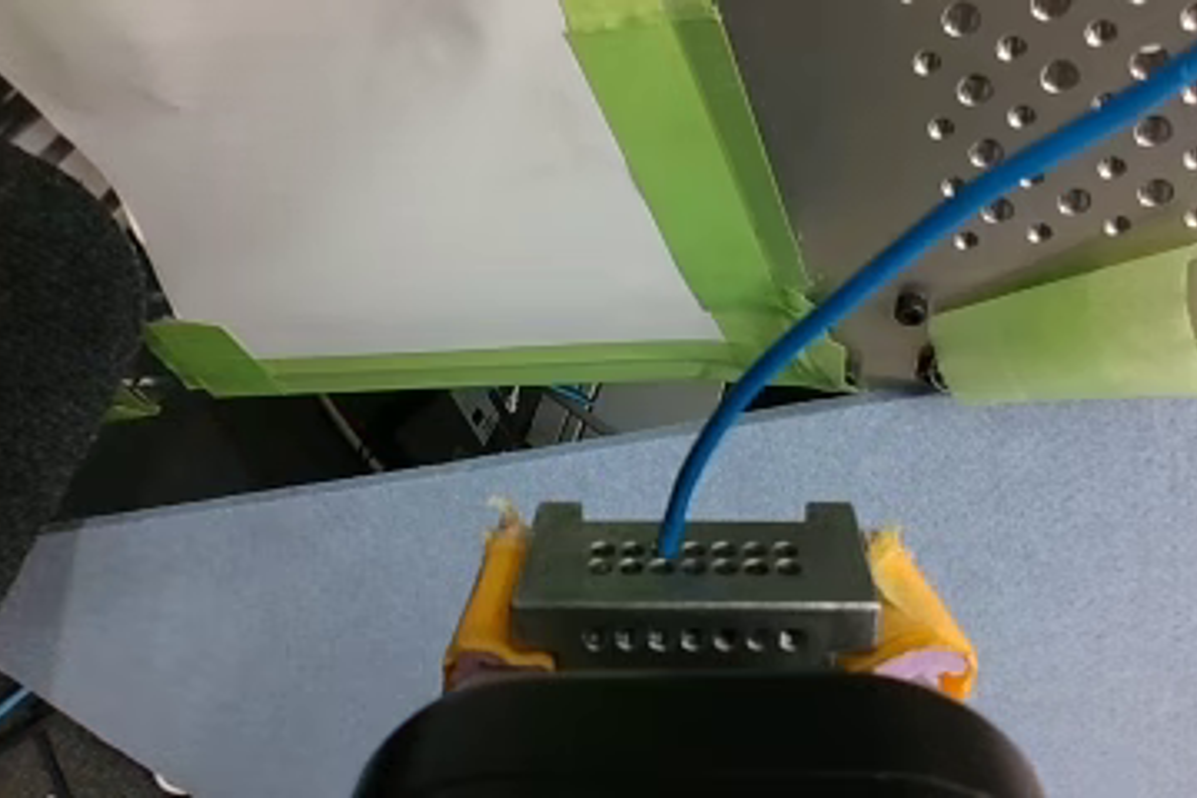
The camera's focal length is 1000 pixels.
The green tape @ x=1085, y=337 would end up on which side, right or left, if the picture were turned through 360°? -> right
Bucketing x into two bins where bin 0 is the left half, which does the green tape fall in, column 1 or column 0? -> column 1
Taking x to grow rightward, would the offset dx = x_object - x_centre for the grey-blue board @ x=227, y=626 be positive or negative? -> negative
